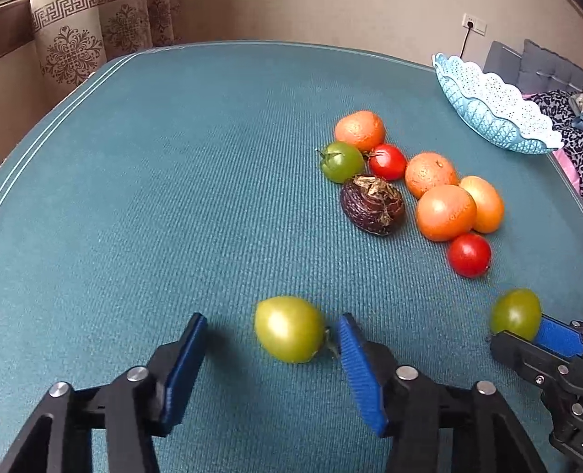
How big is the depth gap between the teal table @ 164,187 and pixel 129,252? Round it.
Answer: 3 centimetres
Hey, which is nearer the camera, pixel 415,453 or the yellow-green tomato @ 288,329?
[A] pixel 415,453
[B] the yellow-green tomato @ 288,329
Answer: [A]
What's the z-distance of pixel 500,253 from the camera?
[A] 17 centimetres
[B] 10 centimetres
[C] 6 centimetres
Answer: [A]
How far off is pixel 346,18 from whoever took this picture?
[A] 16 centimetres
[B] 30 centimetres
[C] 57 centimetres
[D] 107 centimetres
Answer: [D]
